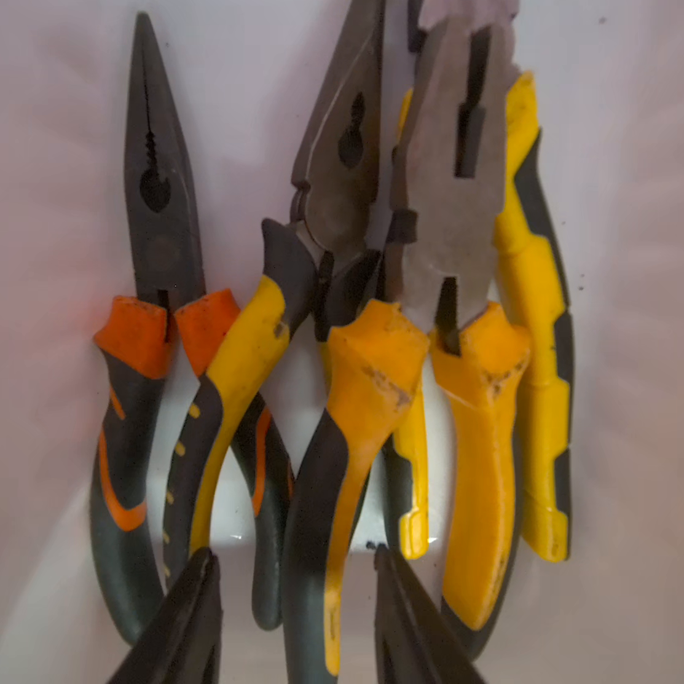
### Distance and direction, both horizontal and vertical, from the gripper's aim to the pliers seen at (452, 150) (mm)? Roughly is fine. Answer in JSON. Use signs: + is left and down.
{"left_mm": -31, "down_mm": -80}

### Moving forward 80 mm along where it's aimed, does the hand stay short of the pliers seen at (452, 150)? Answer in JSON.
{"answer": false}

